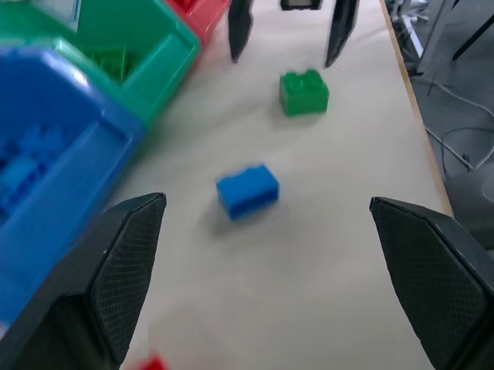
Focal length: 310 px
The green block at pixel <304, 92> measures 3.9 cm across.
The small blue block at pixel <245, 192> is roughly 3.4 cm across.
